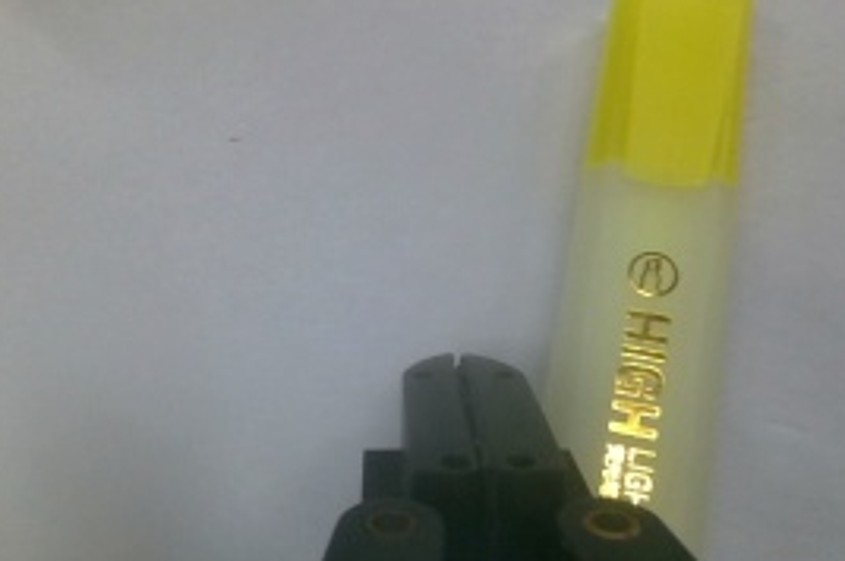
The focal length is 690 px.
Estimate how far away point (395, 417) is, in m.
0.116
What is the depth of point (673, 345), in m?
0.113
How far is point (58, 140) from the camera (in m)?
0.136
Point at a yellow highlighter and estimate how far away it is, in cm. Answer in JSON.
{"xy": [635, 360], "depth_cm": 11.3}
